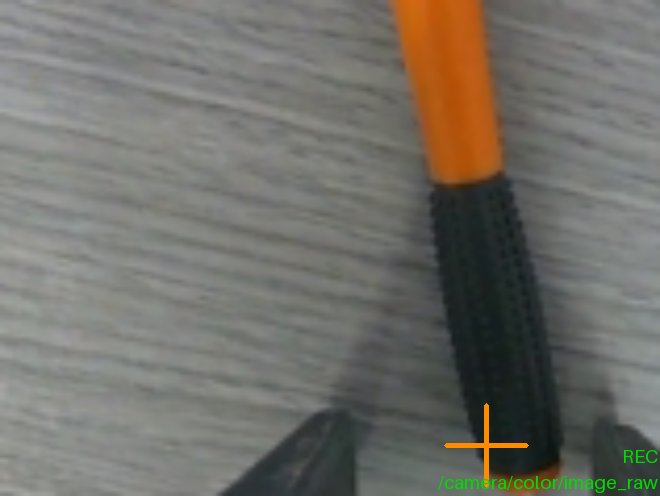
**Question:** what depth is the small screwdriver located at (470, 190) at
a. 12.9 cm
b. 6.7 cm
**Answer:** a.

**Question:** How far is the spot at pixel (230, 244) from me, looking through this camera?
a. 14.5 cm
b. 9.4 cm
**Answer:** a.

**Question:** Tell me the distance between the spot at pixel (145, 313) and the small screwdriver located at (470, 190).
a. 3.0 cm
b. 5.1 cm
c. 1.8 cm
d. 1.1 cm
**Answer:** b.

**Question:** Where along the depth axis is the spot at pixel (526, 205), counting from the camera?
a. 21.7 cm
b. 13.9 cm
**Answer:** b.

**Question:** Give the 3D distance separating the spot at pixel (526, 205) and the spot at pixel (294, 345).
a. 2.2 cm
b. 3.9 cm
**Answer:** b.

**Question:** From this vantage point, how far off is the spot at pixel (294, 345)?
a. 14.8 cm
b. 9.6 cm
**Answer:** a.

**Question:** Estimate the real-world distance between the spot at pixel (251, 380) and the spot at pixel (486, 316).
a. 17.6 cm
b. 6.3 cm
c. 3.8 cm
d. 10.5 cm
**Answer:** c.

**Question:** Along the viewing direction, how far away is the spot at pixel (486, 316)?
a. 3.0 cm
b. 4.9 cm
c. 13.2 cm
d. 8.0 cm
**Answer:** c.

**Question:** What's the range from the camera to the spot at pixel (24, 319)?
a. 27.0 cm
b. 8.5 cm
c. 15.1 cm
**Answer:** c.

